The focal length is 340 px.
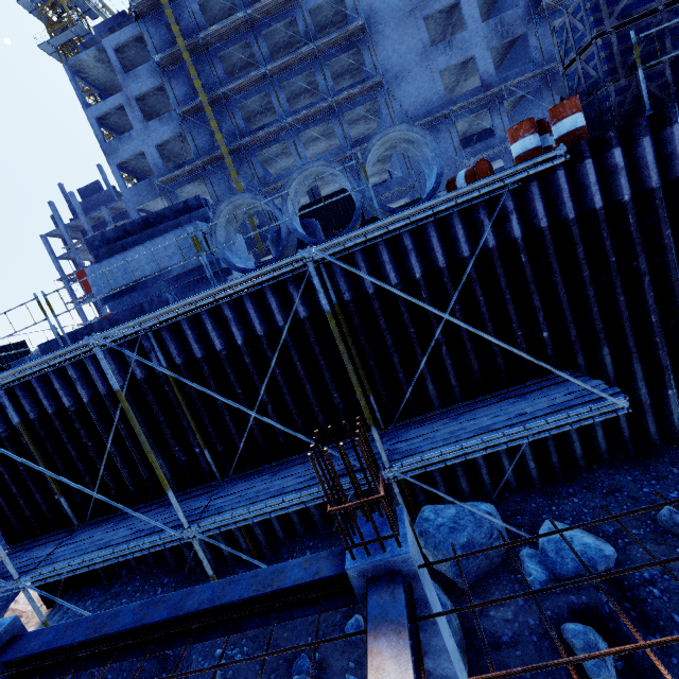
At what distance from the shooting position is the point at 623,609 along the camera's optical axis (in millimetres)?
4957

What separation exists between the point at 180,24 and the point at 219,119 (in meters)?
7.46

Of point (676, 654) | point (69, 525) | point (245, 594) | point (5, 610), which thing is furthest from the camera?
point (5, 610)

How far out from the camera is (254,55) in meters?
30.0

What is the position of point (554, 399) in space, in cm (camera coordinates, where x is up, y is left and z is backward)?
(-108, -387, -612)

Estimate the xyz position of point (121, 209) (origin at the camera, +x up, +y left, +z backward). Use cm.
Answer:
(2206, 3701, -5762)

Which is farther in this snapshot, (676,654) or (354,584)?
(676,654)

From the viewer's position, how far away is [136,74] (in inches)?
1117

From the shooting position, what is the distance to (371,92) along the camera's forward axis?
27188 mm

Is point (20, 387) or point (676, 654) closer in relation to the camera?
point (676, 654)

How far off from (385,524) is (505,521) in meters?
5.03

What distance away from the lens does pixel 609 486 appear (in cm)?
689

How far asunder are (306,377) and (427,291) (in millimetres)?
3121

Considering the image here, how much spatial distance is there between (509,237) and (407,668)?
21.9ft

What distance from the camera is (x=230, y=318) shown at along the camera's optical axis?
23.8ft

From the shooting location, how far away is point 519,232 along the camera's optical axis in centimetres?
652

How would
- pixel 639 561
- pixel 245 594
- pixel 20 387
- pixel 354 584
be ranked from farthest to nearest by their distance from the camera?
pixel 20 387 > pixel 639 561 > pixel 245 594 > pixel 354 584

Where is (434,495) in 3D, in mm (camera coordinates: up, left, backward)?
(-3633, -2205, -7883)

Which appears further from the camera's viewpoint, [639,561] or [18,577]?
[18,577]

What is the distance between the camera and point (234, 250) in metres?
8.42

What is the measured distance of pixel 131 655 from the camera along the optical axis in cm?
364

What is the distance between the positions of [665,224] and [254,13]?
32534 millimetres

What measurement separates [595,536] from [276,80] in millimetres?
34237
